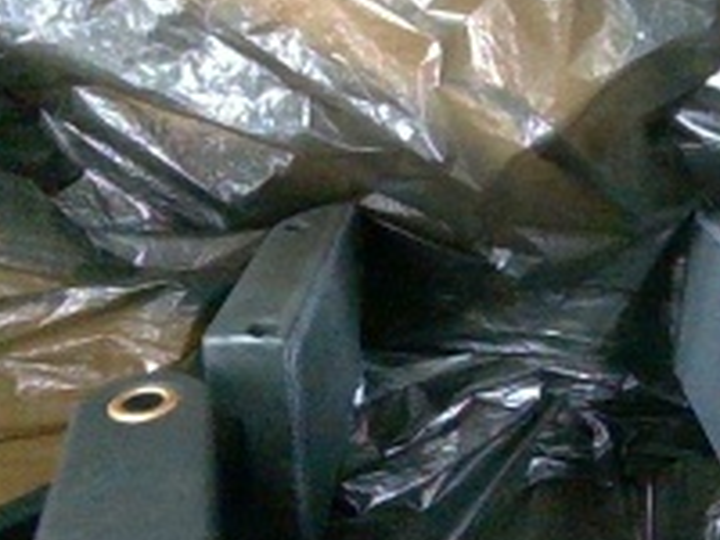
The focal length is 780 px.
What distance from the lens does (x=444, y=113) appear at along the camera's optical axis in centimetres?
7.7

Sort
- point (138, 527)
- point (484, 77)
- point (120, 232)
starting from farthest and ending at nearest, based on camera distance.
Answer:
point (120, 232), point (484, 77), point (138, 527)

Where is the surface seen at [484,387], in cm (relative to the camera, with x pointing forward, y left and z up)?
(9.9, -1.6, -1.5)

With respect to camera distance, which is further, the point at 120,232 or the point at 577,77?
the point at 120,232

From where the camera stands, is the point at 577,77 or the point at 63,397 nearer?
the point at 577,77

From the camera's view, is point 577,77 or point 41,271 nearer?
point 577,77

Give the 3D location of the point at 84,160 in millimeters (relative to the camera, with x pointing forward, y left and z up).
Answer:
(93, 31, 13)

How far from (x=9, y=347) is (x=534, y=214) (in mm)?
63

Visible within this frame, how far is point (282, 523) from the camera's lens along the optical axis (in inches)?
2.92

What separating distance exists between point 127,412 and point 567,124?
0.048 meters

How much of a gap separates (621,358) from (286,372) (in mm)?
47

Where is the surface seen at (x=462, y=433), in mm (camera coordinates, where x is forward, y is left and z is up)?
(99, -13, -21)

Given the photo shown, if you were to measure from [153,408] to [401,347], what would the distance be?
3.9 centimetres

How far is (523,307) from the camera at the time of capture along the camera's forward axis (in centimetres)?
9.4

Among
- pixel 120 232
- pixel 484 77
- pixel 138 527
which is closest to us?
pixel 138 527

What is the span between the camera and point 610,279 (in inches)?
3.56

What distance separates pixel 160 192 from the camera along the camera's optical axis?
9.2cm

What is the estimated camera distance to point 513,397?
9.8 centimetres

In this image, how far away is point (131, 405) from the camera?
2.67 inches

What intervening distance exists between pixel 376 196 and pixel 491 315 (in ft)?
0.071

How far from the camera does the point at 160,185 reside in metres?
0.091

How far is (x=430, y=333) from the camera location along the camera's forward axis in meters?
0.098
